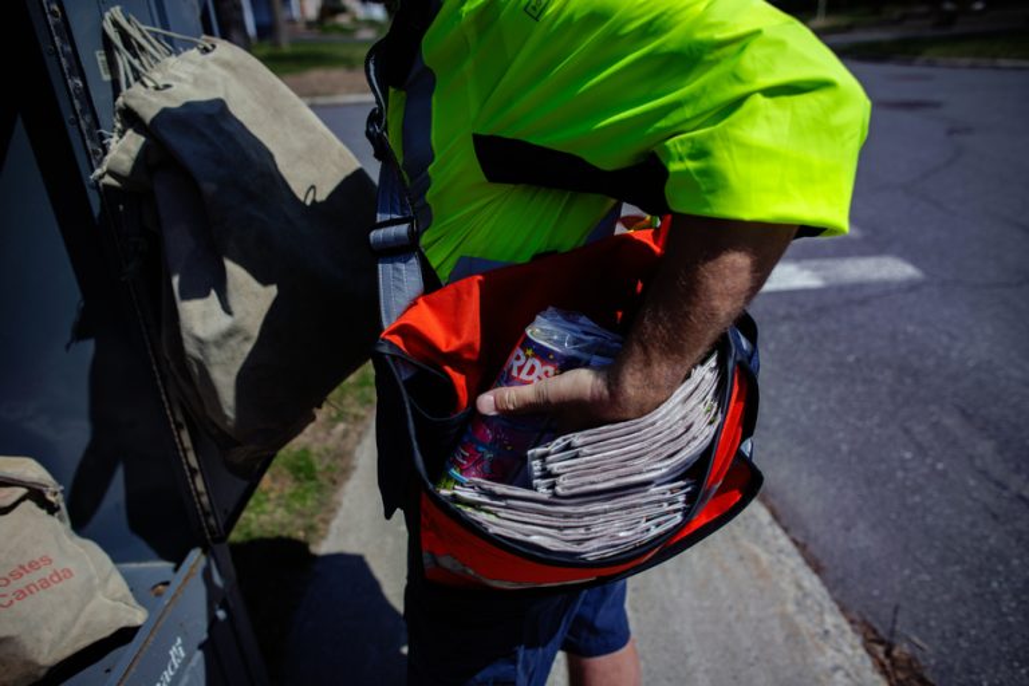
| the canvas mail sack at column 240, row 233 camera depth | 1.3 m |
